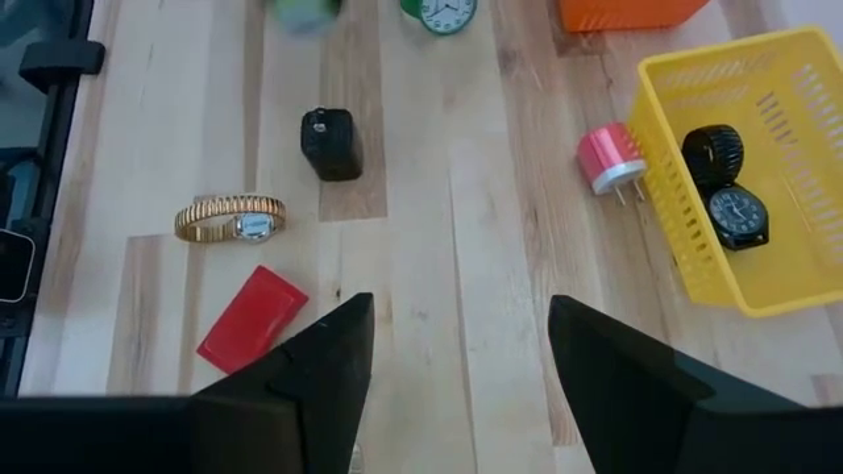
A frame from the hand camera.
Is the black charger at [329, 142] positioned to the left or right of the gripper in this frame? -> Left
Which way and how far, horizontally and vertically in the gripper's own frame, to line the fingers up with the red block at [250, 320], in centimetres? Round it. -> Left by 11 cm, then down by 8 cm
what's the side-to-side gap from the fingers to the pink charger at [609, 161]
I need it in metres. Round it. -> Right by 0.10 m
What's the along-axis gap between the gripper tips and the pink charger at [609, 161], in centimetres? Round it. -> About 17 cm
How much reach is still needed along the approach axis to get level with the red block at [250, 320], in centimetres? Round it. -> About 12 cm
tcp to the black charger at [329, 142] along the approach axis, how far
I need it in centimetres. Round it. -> About 17 cm
